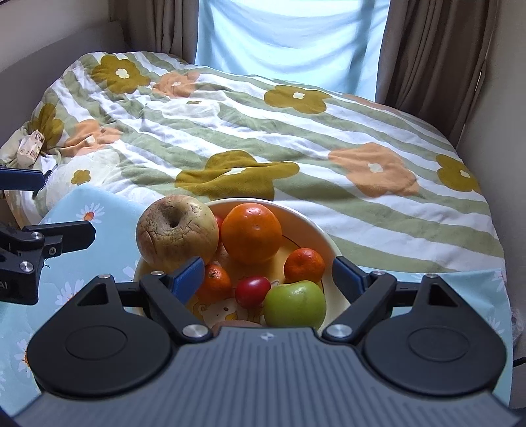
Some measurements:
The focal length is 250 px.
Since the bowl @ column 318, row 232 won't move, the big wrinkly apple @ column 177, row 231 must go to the right in the image to meet it.
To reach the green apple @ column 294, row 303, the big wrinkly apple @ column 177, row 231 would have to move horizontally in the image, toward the right.
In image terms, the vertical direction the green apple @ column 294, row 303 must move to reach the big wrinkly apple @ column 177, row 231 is up.
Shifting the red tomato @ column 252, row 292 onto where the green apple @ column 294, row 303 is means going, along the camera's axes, 3.4 centimeters right, 0.1 centimeters down and 2.3 centimeters back.
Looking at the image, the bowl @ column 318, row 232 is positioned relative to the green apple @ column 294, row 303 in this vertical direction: up.
